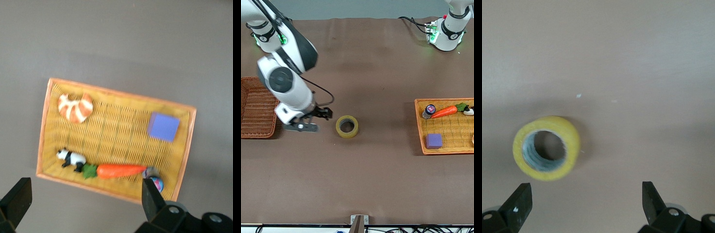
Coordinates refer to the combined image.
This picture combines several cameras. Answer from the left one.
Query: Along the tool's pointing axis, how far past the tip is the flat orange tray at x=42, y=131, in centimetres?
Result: 36.5
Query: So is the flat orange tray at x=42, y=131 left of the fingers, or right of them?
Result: left
